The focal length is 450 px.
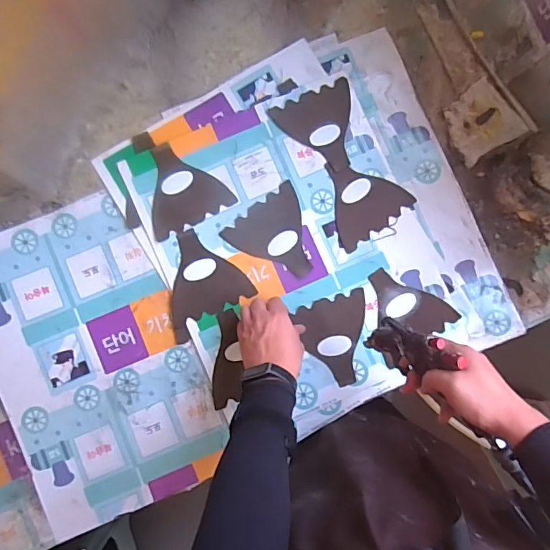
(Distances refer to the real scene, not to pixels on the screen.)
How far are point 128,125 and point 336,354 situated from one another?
0.46m

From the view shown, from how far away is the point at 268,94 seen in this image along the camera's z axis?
67.8 cm

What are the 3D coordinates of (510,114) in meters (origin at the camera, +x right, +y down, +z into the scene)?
(0.357, -0.244, 0.678)

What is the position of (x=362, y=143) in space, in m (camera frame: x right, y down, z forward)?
(0.133, -0.200, 0.682)

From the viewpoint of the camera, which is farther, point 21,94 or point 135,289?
point 135,289

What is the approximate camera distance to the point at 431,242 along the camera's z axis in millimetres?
677

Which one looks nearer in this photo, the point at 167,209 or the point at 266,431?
the point at 266,431

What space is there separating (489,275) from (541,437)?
1.021ft

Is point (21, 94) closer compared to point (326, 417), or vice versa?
point (21, 94)

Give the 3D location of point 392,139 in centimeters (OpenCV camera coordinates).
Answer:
(18.0, -20.9, 68.8)

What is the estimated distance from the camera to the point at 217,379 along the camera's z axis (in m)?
0.66

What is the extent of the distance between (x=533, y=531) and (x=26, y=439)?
65.5 cm

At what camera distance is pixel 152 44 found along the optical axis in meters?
0.69

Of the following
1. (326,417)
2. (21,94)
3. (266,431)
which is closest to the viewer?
(266,431)

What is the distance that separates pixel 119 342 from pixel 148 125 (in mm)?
330

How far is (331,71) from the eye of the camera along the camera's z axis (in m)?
0.69

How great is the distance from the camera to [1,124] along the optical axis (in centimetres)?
51.7

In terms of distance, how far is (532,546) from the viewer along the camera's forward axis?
1.325ft

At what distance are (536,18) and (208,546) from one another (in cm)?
74.3

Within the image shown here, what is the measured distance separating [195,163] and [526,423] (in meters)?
0.53

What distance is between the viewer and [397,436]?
2.041 feet

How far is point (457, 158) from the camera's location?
2.228ft

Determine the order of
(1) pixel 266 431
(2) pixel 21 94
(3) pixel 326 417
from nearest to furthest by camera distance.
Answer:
1. (1) pixel 266 431
2. (2) pixel 21 94
3. (3) pixel 326 417
